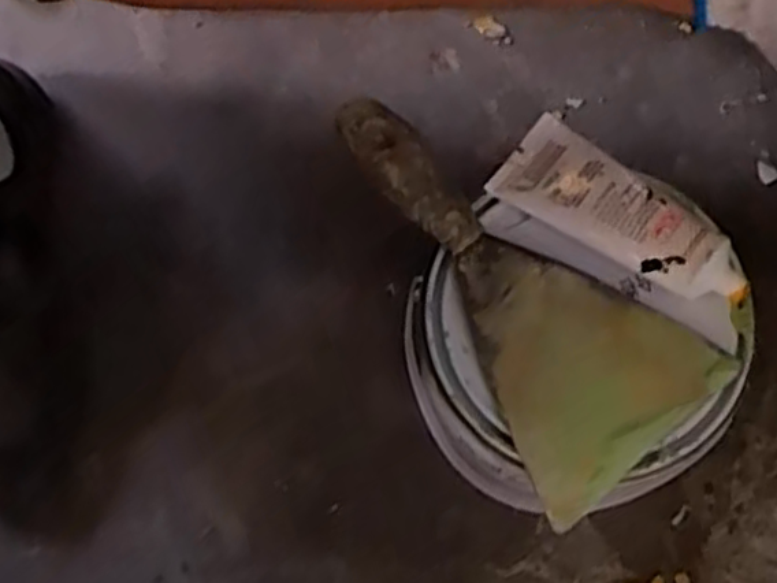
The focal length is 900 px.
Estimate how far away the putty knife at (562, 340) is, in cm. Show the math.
Edges: (338, 110), (653, 450)
True span parallel to the image plane ≈ 21.4 cm
Span in pixels = sqrt((653 - 338)^2 + (450 - 110)^2) = 463 px
Depth = focal length * true span / span in pixels = 900 * 21.4 / 463 = 41.6 cm
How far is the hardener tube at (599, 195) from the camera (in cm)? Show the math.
Edges: (513, 150), (737, 291)
True span parallel to the image plane ≈ 12.3 cm
Span in pixels = sqrt((737 - 513)^2 + (291 - 150)^2) = 265 px
Depth = focal length * true span / span in pixels = 900 * 12.3 / 265 = 41.8 cm
